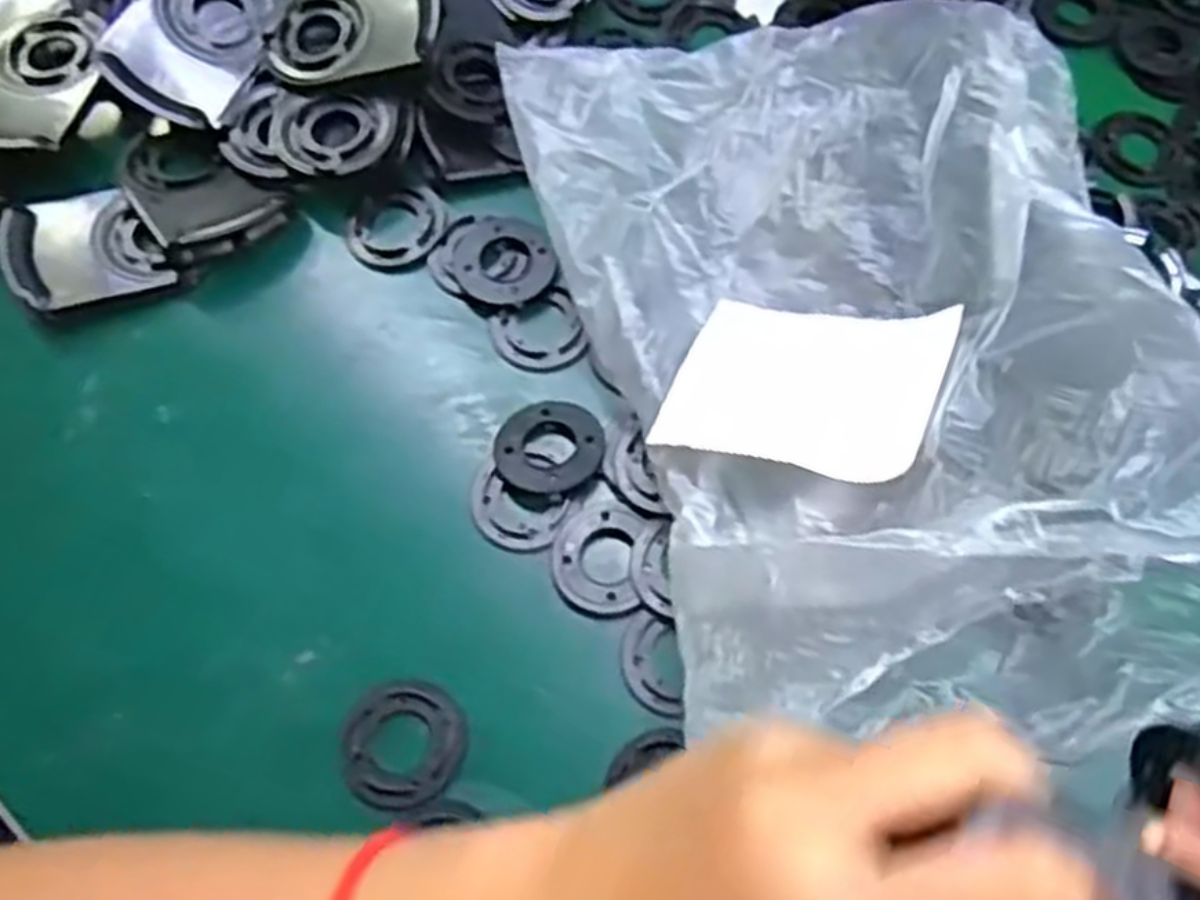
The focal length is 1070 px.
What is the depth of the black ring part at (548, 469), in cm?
44.2
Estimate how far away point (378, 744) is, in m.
0.391
